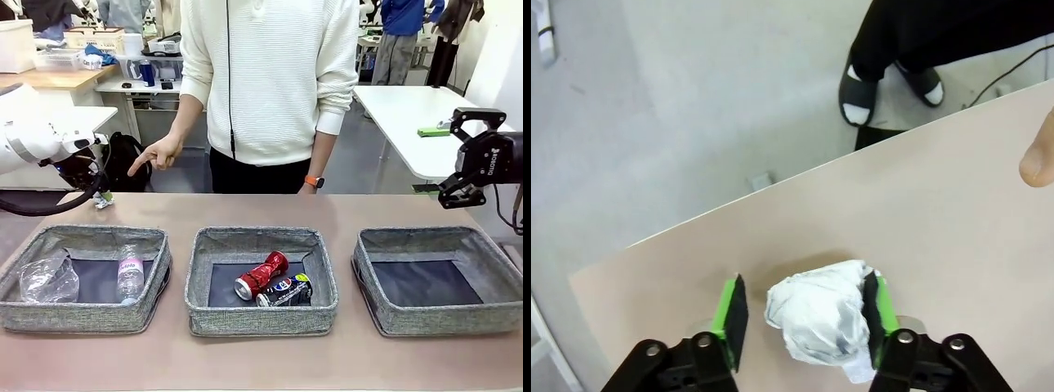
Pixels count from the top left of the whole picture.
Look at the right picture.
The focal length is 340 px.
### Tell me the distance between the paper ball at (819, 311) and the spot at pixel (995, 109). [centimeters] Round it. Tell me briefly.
Close to 15 cm.

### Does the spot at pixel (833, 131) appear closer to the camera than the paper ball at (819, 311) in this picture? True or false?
false

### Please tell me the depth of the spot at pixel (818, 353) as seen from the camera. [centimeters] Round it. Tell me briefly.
Close to 13 cm.

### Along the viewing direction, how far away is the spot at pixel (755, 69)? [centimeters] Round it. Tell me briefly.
101 cm or so.

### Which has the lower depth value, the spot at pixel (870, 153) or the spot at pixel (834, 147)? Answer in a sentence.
The spot at pixel (870, 153) is nearer.

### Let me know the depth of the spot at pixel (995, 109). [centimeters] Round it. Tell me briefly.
17 cm from the camera.

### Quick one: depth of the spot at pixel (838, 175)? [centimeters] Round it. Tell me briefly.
16 cm from the camera.

